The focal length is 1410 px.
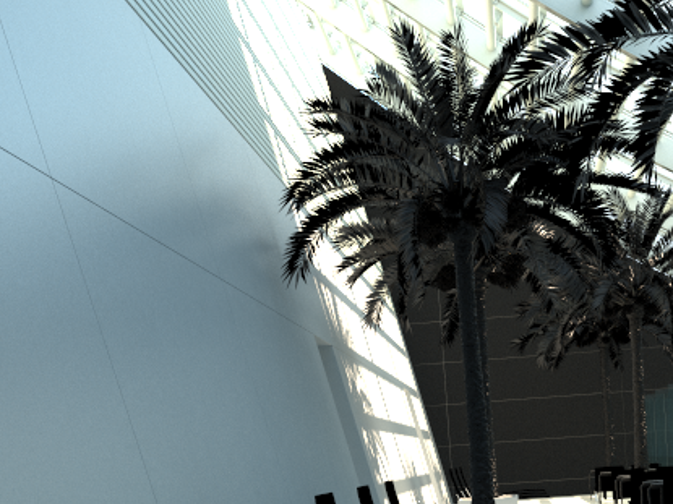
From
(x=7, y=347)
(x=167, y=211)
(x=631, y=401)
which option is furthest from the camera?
(x=631, y=401)

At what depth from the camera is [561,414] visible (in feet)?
138

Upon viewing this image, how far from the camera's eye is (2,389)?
6.94m

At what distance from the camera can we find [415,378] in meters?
42.8

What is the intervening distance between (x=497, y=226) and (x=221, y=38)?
19.5 feet

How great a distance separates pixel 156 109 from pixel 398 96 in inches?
164

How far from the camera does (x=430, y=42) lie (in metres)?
34.3

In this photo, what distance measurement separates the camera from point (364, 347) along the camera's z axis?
2800 cm

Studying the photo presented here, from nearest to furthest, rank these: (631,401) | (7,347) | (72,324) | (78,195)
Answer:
1. (7,347)
2. (72,324)
3. (78,195)
4. (631,401)

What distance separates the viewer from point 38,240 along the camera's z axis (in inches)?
334

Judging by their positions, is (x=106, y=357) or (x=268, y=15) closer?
(x=106, y=357)

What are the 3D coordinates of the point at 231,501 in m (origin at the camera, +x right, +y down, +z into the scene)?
(-0.84, 1.91, 11.10)

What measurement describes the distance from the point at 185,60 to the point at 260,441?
5.19m

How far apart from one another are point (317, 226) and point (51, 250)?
380 inches

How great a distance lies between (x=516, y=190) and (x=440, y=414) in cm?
2505

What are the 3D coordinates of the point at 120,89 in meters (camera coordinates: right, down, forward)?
(-1.73, -1.24, 12.46)

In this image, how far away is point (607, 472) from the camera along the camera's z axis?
1305 inches

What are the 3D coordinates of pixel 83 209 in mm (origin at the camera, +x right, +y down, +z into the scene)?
(-1630, -235, 9776)

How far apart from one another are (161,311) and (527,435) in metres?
32.3

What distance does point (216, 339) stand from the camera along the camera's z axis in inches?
506

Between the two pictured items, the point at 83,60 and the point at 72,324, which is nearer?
the point at 72,324

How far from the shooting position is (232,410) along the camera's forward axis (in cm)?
1246
